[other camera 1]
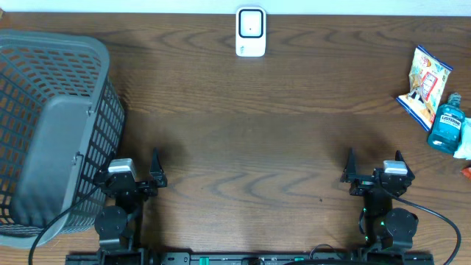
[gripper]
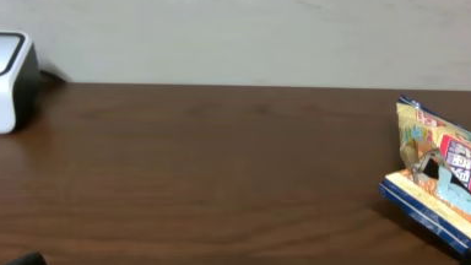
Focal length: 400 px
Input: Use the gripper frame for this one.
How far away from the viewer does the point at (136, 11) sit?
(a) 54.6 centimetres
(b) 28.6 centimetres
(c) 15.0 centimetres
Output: a
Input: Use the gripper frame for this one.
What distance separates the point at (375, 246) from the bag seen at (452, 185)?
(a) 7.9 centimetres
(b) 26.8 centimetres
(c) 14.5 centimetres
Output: a
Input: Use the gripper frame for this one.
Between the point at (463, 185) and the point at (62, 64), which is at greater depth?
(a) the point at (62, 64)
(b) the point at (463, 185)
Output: a
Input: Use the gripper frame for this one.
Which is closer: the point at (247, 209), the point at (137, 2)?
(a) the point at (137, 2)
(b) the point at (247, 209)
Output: b
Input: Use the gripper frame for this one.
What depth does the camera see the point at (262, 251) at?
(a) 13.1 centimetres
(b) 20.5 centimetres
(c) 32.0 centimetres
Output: c
